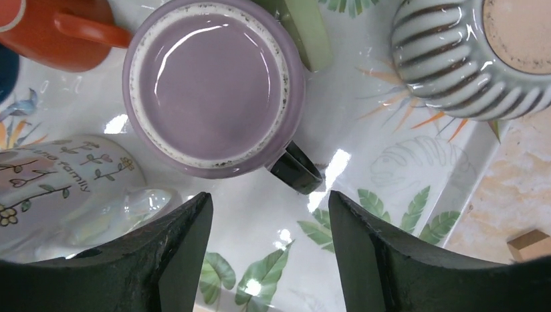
[request] Camera distance of the leaf-print tray at 421,170?
[reply] 214 mm.
[request] Work out how far the purple mug at 211,90 is from the camera's viewpoint.
[reply] 128 mm.
[request] How far into the scene is the point at 64,171, counting from the camera?
[reply] 162 mm.
[request] Compute the depth of the point at 72,247 in camera coordinates.
[reply] 137 mm.
[request] Find the real distance, not the image one, between the leaf-print tray at 421,170 and the point at 72,247.
[reply] 223 mm.
[request] Estimate the camera's range to the point at 21,105.
[reply] 221 mm.
